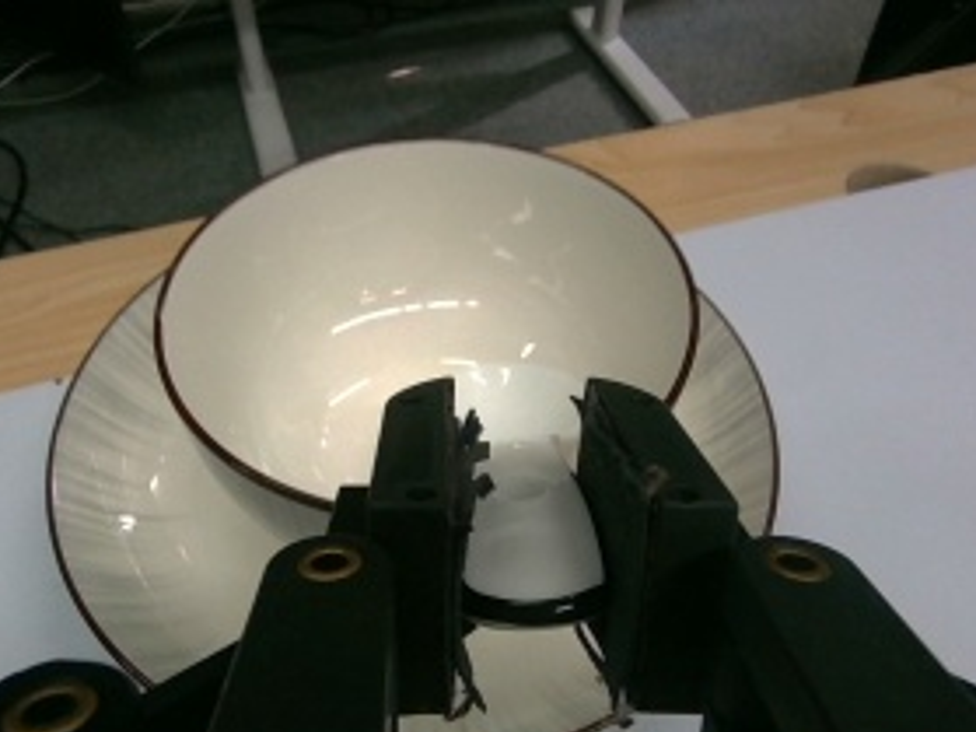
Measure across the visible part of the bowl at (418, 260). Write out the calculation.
Actual size ≈ 11.3 cm
Edges: (166, 377), (667, 234)
Apparent size = sqrt((667 - 166)^2 + (377 - 234)^2) = 521 px
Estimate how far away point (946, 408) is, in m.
0.233
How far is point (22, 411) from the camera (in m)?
0.233
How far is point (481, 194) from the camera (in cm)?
19.7
